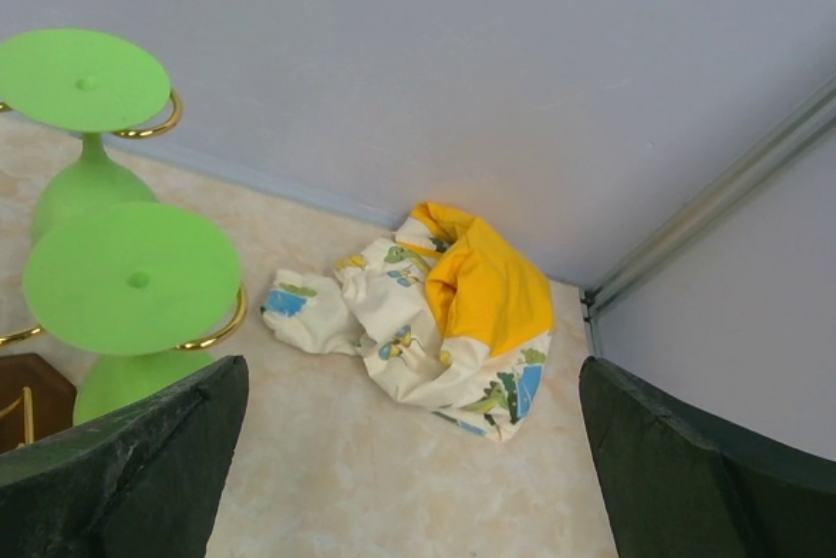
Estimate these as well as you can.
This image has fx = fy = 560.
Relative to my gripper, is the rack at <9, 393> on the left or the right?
Left!
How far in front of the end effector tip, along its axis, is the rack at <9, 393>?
That'd be 11.3 cm.
